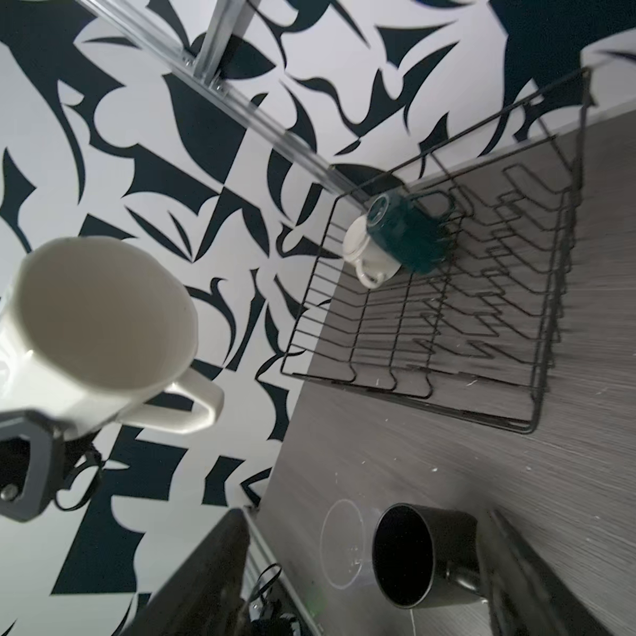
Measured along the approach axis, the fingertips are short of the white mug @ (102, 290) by 95 millimetres.
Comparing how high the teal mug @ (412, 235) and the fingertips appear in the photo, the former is higher.
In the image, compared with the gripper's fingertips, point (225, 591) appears lower.
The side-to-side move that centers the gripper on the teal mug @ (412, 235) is 53 millimetres right.
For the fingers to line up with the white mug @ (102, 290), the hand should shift 132 millimetres left.
